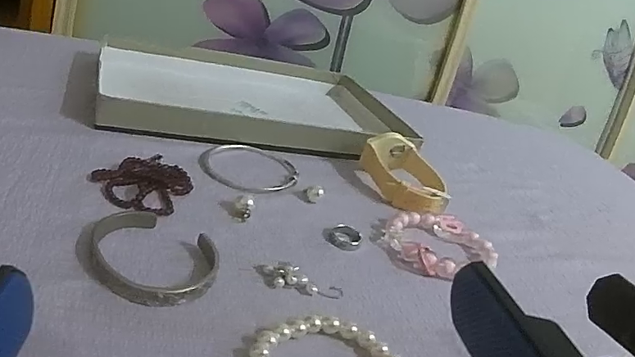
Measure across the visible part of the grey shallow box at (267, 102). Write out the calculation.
Real span: about 30.9 cm
Edge pixels: (97, 82), (398, 118)
Apparent span = sqrt((398 - 97)^2 + (118 - 82)^2) = 303 px
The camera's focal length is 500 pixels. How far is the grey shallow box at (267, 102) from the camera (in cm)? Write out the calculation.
Distance from the camera = focal length * real span / apparent span = 500 * 30.9 / 303 = 51.0 cm
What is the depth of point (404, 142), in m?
0.415
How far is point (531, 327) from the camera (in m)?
0.077
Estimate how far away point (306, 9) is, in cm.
98.1
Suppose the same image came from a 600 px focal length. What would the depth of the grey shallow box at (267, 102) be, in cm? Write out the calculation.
Distance from the camera = focal length * real span / apparent span = 600 * 30.9 / 303 = 61.2 cm
